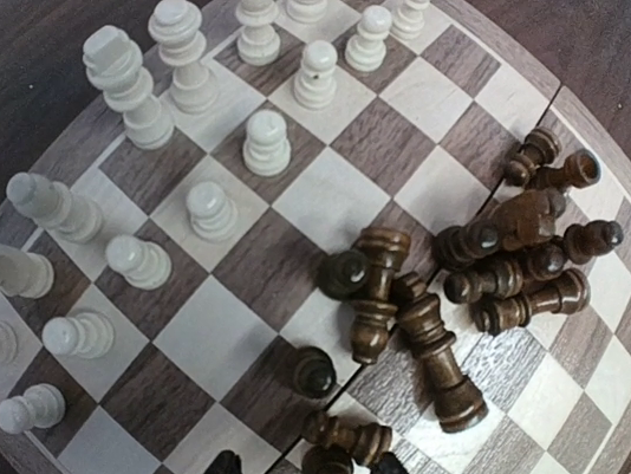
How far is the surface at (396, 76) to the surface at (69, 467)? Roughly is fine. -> 8 inches
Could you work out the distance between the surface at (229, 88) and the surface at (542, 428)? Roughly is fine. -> 7 inches
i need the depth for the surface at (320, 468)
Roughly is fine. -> 4 inches
